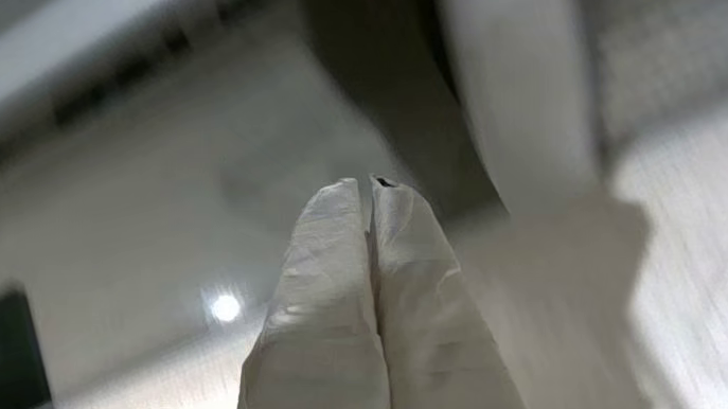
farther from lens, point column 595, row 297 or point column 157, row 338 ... Point column 157, row 338
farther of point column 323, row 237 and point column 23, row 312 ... Point column 23, row 312
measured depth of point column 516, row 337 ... 351 mm
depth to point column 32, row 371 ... 439 mm
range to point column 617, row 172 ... 354 mm
